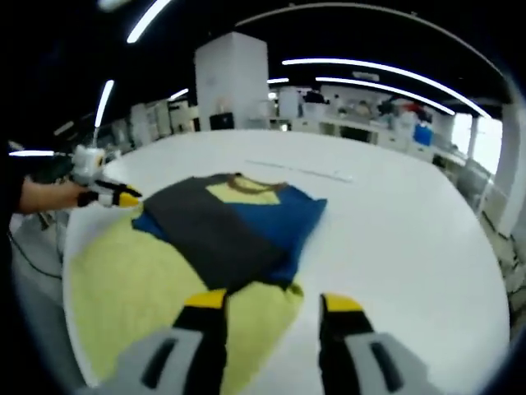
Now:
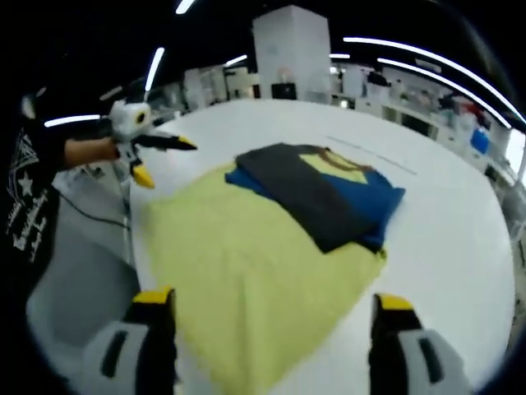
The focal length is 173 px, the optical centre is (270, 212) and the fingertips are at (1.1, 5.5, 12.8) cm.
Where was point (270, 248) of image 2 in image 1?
[161, 300]
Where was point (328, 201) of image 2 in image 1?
[225, 235]
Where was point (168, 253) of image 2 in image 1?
[83, 307]
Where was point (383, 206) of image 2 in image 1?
[297, 226]
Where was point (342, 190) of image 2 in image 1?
[246, 218]
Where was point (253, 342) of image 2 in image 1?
out of view
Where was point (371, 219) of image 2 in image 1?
[279, 246]
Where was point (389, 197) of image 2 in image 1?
[306, 214]
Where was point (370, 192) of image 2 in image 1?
[281, 213]
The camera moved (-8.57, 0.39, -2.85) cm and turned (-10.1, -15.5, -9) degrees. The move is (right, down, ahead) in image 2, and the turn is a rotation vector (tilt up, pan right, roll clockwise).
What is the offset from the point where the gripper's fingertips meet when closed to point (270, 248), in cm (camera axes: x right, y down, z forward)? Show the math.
Match in image 1: (161, 300)
Lens distortion: too large to triangulate
Depth by eye ≈ 21.0 cm
Right of the camera = (x − centre x) × depth ÷ focal length = (270 − 270) × 21.0 ÷ 173 = 0.0 cm
Down from the camera = (y − centre y) × depth ÷ focal length = (248 − 212) × 21.0 ÷ 173 = 4.4 cm
From the fingertips = (right, down, depth) − fingertips = (0.0, 4.4, 21.0) − (1.1, 5.5, 12.8) = (-1.1, -1.1, 8.2) cm
Would the fingertips close on that exact spot? no
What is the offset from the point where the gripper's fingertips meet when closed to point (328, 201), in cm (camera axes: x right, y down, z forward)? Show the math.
Match in image 1: (225, 235)
Lens distortion: small
With the camera's turn undone = (225, 235) rotated by (10.1, 15.5, 9) degrees = (272, 201)
Disparity in x = 272 − 328 = -56 px
Pixels from centre = 272 − 270 = 2 px
Depth = (focal length × move right − pixels from centre × move ahead) ÷ disparity = (173 × (-8.57) − 2 × (-2.85)) ÷ (-56) = (-1482.61 − (-5.7)) ÷ (-56) = -1476.91 ÷ (-56) = 26.4 cm
Right of the camera ≈ 9.3 cm
Down from the camera ≈ -1.9 cm
From the fingertips = (right, down, depth) − fingertips = (9.3, -1.9, 26.4) − (1.1, 5.5, 12.8) = (8.2, -7.4, 13.6) cm
Would the fingertips close on that exact spot? no
